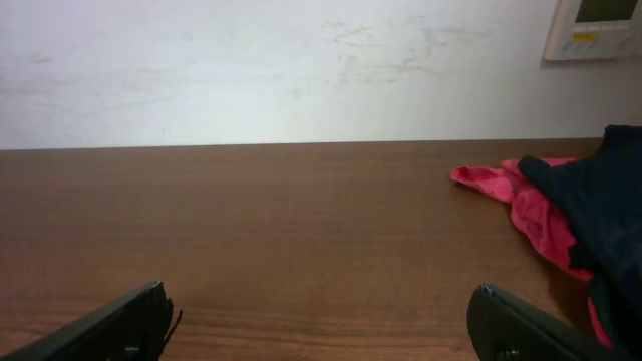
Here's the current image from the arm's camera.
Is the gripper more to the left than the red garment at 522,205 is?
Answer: Yes
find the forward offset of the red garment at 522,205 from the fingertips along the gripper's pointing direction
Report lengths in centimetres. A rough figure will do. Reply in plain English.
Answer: 27 centimeters forward.
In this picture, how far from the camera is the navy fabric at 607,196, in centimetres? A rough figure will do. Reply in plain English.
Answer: The depth is 32 centimeters.
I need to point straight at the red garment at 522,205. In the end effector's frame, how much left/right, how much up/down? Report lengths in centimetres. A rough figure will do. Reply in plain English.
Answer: Move 24 centimeters to the right and 12 centimeters down.
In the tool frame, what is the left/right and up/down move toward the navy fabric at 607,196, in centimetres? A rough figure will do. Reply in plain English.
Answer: The in-plane displacement from the gripper axis to the navy fabric at 607,196 amounts to 29 centimeters to the right and 8 centimeters down.
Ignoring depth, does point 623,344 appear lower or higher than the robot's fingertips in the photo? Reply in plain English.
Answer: Point 623,344 is lower in the photo.
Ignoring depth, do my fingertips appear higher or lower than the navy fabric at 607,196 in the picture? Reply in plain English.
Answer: In the picture, the fingertips appear lower than the navy fabric at 607,196.
